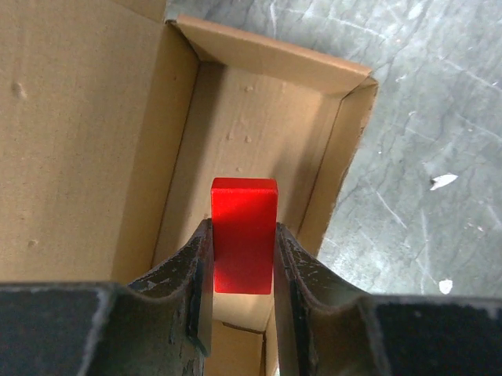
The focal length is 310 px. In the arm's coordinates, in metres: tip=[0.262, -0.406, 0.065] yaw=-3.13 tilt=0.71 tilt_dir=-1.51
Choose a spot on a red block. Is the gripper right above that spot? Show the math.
Red block: at (243, 203)
Spot straight below the gripper: (252, 228)
Gap right in the image ≈ -0.002 m
Gap up in the image ≈ 0.017 m
Image right, in the arm's axes = (cos(yaw), sin(yaw)) = (cos(-3.13), sin(-3.13)) = (-1.000, -0.012)
Image up, in the arm's axes = (-sin(yaw), cos(yaw)) = (0.012, -1.000)
Move = gap right * image right + gap up * image up = -0.002 * (-1.000, -0.012) + 0.017 * (0.012, -1.000) = (0.002, -0.017) m
Goal = tip + move = (0.262, -0.406) + (0.002, -0.017) = (0.264, -0.423) m
Length of the move = sqrt(0.002^2 + (-0.017)^2) = 0.017 m
Lined up (within 0.02 m)? 0.017 < 0.02, so yes
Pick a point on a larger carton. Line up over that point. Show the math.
Larger carton: at (128, 109)
Spot straight below the gripper: (252, 228)
Gap right in the image ≈ -0.053 m
Gap up in the image ≈ 0.057 m
Image right, in the arm's axes = (cos(yaw), sin(yaw)) = (cos(-3.13), sin(-3.13)) = (-1.000, -0.012)
Image up, in the arm's axes = (-sin(yaw), cos(yaw)) = (0.012, -1.000)
Move = gap right * image right + gap up * image up = -0.053 * (-1.000, -0.012) + 0.057 * (0.012, -1.000) = (0.054, -0.056) m
Goal = tip + move = (0.262, -0.406) + (0.054, -0.056) = (0.316, -0.462) m
Length of the move = sqrt(0.054^2 + (-0.056)^2) = 0.078 m
Already lined up (within 0.02 m)? 0.078 >= 0.02, so no
